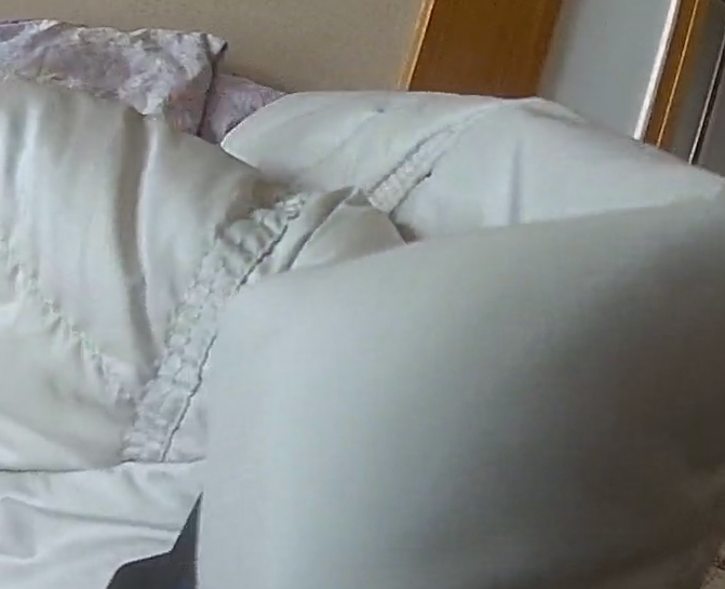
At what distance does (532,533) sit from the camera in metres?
0.059

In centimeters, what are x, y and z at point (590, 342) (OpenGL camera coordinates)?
(2.2, -0.4, -6.0)

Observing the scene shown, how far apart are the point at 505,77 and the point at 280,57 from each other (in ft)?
0.837

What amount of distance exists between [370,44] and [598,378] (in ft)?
2.097

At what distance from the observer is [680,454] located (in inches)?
2.60

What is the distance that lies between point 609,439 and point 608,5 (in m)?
0.820

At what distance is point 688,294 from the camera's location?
0.208 feet

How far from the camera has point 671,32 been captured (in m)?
0.785

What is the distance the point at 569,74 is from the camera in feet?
2.441

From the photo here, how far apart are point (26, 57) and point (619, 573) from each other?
526mm

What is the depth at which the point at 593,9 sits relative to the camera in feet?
2.382

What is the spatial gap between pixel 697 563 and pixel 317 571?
4.8cm

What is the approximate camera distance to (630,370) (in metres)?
0.061

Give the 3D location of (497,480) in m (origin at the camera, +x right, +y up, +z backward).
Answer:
(0.012, -0.017, -0.059)

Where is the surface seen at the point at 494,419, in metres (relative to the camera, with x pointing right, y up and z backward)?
(0.012, -0.011, -0.059)

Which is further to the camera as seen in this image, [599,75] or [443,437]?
[599,75]

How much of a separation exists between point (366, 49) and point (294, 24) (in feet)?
0.266

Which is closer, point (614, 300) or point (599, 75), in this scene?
point (614, 300)

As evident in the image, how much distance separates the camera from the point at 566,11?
2.334 feet

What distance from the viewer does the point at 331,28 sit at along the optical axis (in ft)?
2.036
